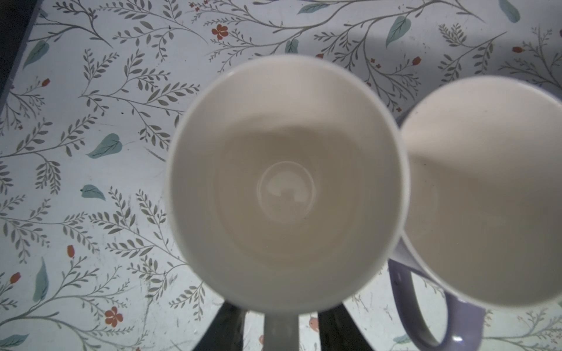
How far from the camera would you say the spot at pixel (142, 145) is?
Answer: That's 176 millimeters.
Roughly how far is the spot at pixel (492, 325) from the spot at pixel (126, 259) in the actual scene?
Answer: It comes to 295 millimeters.
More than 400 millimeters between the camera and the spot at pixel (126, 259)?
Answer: no
